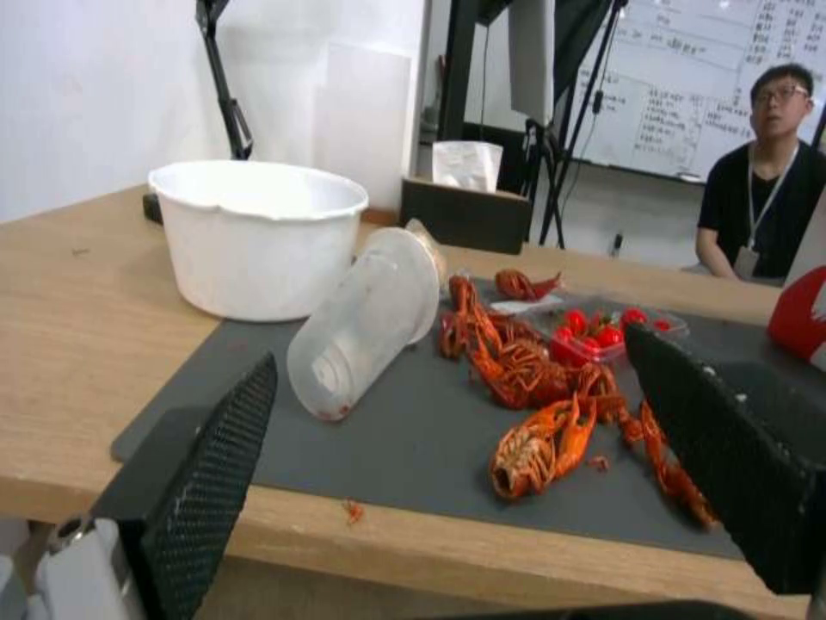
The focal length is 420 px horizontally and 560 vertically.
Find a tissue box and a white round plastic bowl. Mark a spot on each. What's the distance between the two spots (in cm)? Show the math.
Tissue box: at (465, 218), depth ≈ 74.3 cm
White round plastic bowl: at (259, 233), depth ≈ 37.6 cm
Difference in the image plane ≈ 24.5 cm
Depth difference = 74.3 - 37.6 = 36.7 cm
Total distance = sqrt(difference in the image plane^2 + depth difference^2) = sqrt(24.5^2 + 36.7^2) = 44.1 cm
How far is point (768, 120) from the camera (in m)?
1.662
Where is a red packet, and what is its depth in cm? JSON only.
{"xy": [798, 319], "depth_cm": 54.6}
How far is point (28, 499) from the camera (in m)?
0.251
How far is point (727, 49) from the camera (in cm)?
237.5
